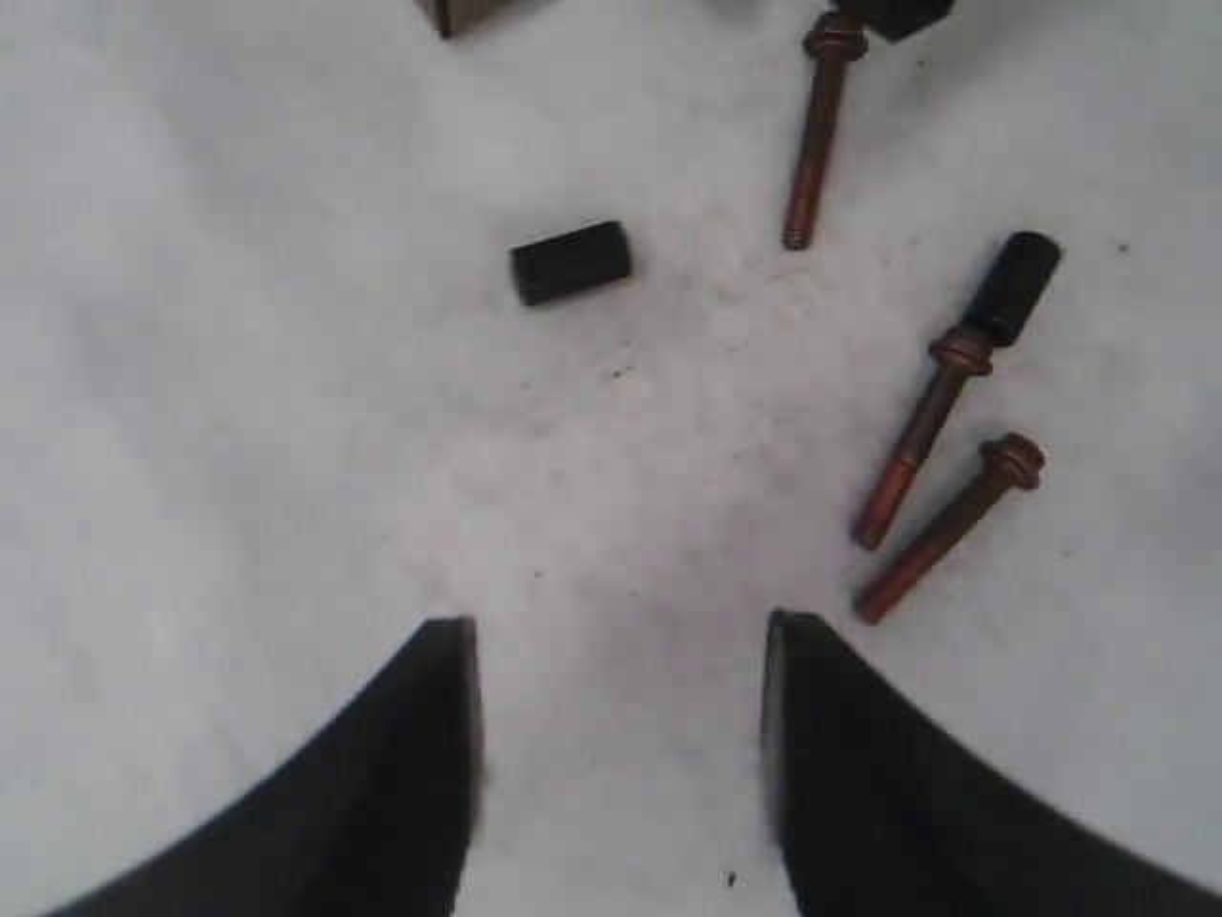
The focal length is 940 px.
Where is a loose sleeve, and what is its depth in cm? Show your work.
Position in the image: (568, 262)
Opposite edges: (512, 281), (629, 247)
Size in the image = sqrt((629 - 512)^2 + (281 - 247)^2) = 122 px
Real size ≈ 3.6 cm
Distance = focal length * real size / size in the image = 940 * 3.6 / 122 = 27.7 cm
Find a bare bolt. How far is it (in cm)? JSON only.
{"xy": [816, 136], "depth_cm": 29.6}
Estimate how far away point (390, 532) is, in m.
0.268
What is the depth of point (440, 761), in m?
0.095
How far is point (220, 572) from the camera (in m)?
0.260
